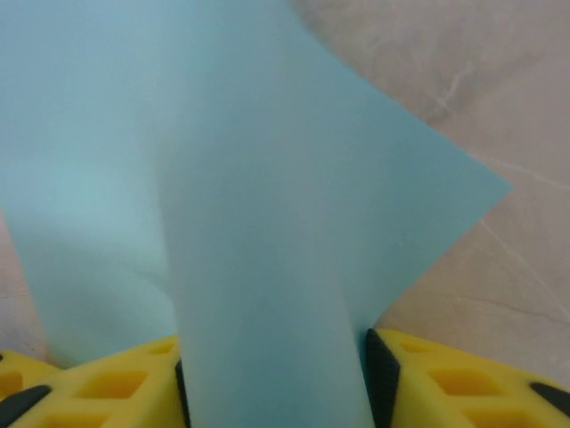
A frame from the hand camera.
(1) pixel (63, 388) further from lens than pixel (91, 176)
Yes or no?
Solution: no
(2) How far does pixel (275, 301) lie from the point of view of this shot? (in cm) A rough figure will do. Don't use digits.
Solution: seven centimetres
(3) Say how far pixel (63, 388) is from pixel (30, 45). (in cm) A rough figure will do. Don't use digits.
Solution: nine centimetres
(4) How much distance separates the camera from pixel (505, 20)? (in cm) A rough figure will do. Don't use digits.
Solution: six centimetres
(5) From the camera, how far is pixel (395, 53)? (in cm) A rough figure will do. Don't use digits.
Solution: seven centimetres
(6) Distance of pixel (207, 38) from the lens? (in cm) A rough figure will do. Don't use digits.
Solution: seven centimetres
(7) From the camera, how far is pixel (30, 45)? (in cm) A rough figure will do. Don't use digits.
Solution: nine centimetres
